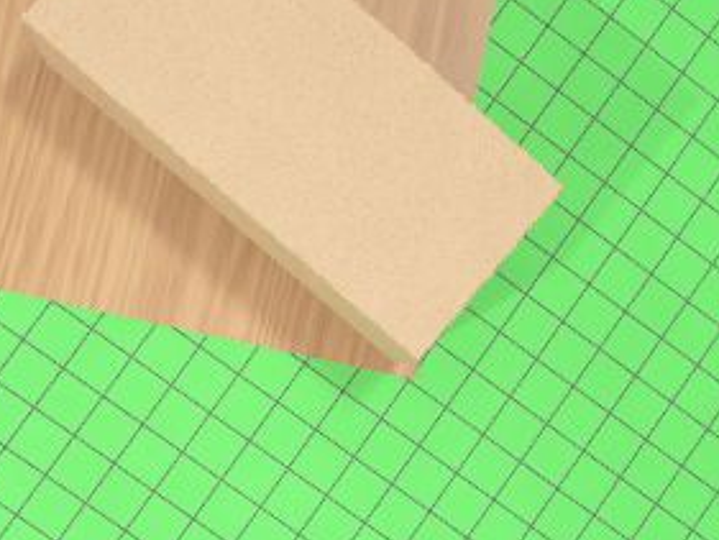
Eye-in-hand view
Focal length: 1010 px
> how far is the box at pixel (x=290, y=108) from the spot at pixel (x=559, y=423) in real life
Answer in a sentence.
The spot at pixel (x=559, y=423) and the box at pixel (x=290, y=108) sit about 0.141 m from each other.
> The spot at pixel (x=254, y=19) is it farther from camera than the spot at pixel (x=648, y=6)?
No
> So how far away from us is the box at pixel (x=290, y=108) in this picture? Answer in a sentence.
The depth at the box at pixel (x=290, y=108) is 0.302 m.
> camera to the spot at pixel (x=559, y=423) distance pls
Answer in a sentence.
In camera coordinates, the spot at pixel (x=559, y=423) has a depth of 0.347 m.
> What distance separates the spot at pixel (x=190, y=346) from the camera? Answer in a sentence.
In camera coordinates, the spot at pixel (x=190, y=346) has a depth of 0.335 m.
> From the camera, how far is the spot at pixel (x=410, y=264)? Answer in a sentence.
In this image, the depth of the spot at pixel (x=410, y=264) is roughly 0.301 m.
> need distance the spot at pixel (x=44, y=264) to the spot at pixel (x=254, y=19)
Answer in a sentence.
In the real scene, the spot at pixel (x=44, y=264) and the spot at pixel (x=254, y=19) are separated by 0.105 m, point to point.
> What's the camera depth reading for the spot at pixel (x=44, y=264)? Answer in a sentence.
The spot at pixel (x=44, y=264) lies at roughly 0.331 m from the camera.
